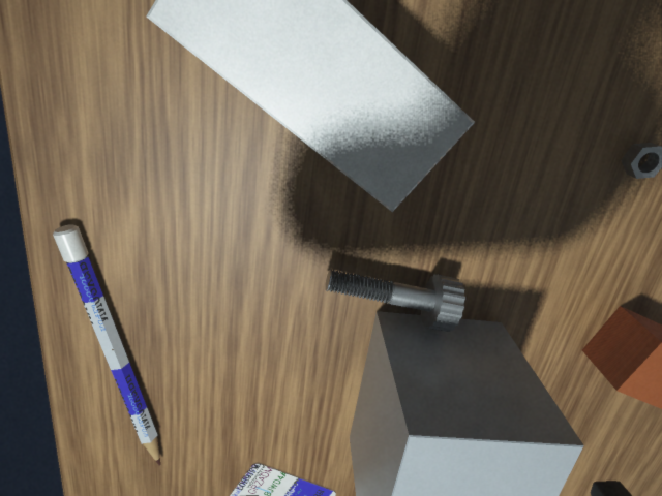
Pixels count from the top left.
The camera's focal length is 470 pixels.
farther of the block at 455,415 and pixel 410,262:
pixel 410,262
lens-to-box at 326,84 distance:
14 centimetres
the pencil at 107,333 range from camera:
21 centimetres
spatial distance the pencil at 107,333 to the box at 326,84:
15 centimetres
